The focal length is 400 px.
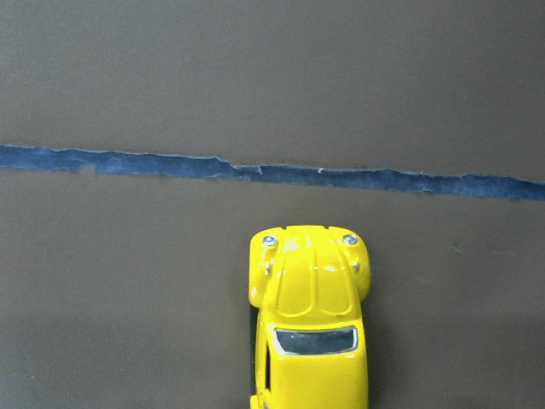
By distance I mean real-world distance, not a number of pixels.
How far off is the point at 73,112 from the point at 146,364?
10.9 centimetres

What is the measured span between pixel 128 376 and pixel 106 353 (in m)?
0.014

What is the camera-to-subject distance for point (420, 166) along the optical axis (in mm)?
172

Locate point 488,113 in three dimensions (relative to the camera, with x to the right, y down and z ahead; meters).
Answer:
(0.094, -0.041, 0.173)

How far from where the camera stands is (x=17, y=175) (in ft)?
0.525

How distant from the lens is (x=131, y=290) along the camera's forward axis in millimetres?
166

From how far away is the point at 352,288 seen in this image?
148mm

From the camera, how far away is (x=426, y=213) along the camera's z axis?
17.3 cm

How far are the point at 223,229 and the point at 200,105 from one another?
0.172 ft

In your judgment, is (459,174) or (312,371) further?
(459,174)

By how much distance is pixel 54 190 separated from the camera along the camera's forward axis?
16.1 centimetres

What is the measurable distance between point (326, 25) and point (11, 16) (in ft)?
0.417

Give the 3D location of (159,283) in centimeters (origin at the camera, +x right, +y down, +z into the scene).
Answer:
(-4.8, 3.2, 16.7)

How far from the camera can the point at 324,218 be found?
170 mm

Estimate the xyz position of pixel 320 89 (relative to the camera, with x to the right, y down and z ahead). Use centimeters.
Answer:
(2.0, -5.0, 16.7)

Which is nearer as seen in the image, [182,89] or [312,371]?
[312,371]

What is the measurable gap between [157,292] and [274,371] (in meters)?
0.061

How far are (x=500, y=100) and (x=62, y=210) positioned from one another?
7.56 inches

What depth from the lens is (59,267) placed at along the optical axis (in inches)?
6.43

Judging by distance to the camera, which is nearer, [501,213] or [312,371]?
[312,371]

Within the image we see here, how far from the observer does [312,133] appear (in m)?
0.168
